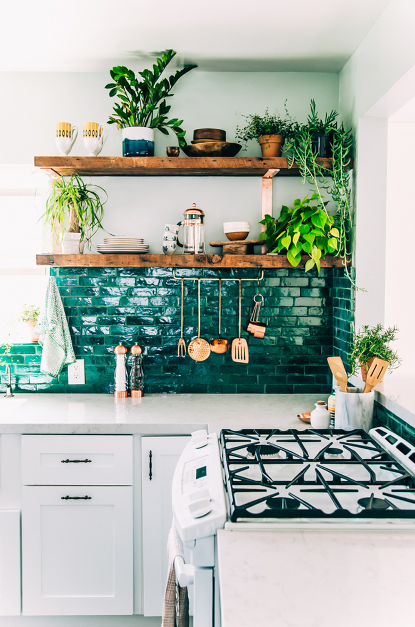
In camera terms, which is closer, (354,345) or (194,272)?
(354,345)

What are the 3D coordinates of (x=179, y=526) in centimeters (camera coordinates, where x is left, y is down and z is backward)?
(7, 54, -133)

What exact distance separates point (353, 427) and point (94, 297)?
5.04 ft

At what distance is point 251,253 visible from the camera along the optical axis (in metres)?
2.66

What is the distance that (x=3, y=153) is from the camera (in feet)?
9.16

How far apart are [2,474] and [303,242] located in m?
1.72

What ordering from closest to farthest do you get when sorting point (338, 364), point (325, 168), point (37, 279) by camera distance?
point (338, 364) → point (325, 168) → point (37, 279)

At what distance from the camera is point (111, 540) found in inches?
89.0

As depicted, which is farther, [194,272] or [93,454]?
[194,272]

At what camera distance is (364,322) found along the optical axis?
2471 mm

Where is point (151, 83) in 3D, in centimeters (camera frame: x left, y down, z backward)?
(27, -113, -257)

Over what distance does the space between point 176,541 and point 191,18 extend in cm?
200

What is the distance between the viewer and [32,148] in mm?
2801

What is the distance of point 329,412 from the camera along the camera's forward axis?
2199 millimetres

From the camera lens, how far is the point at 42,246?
9.32ft

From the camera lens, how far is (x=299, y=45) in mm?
2441

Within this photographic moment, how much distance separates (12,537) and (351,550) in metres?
1.66

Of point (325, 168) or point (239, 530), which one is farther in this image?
point (325, 168)

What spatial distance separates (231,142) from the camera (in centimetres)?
273

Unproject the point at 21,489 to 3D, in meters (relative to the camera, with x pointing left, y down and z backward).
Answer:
(0.82, 0.77, -2.29)

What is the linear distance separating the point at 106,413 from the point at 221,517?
4.05ft

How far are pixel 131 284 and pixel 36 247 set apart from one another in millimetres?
596

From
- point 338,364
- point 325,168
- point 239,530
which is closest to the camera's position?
point 239,530
